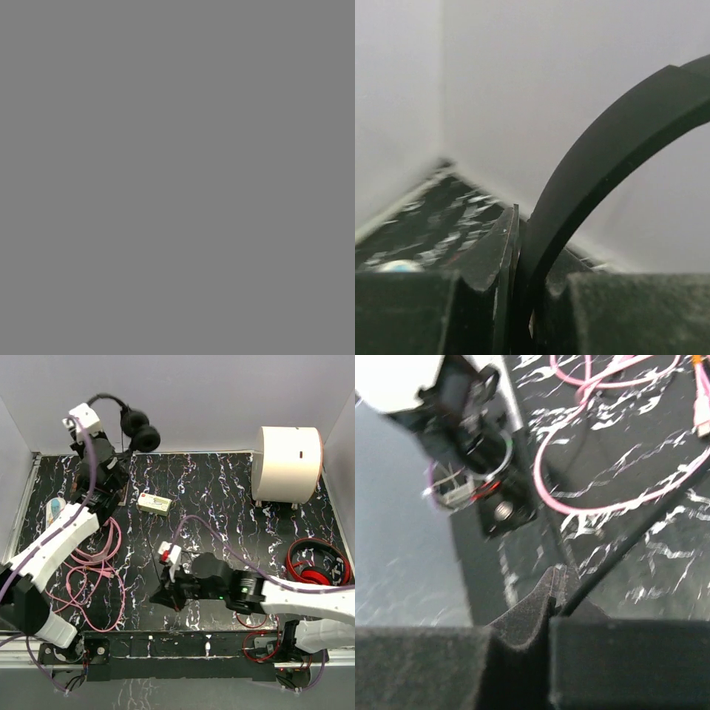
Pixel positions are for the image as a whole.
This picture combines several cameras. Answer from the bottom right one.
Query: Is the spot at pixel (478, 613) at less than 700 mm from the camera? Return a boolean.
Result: True
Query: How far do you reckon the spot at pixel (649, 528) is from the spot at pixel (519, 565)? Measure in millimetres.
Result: 143 mm
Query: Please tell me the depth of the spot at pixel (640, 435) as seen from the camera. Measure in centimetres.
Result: 33.0 cm
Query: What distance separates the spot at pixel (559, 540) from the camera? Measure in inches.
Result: 13.4 in
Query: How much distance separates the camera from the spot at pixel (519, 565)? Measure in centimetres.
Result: 35.3 cm
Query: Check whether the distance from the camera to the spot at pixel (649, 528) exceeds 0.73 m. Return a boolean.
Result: False
